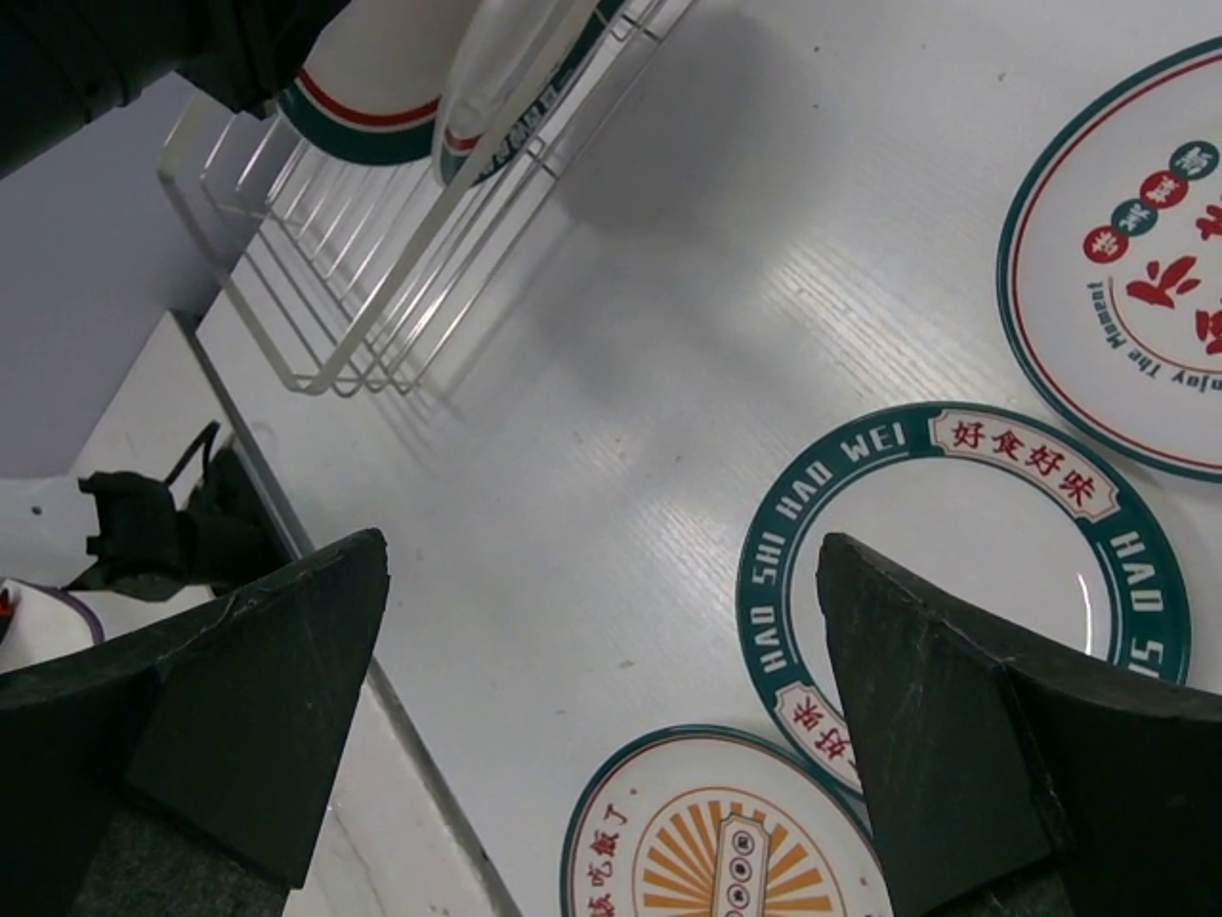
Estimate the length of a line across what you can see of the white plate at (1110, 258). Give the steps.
Physical size ≈ 16.6 cm
Opposite edges: (1109, 92), (1109, 444)
Size in the image = 444 − 92 = 352 px
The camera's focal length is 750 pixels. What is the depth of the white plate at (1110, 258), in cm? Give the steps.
Depth = focal length × physical size ÷ size in the image = 750 × 16.6 ÷ 352 = 35.4 cm
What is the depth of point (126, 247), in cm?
70.9
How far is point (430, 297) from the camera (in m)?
0.586
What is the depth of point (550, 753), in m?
0.480
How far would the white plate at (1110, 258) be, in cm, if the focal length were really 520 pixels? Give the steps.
Depth = focal length × physical size ÷ size in the image = 520 × 16.6 ÷ 352 = 24.5 cm
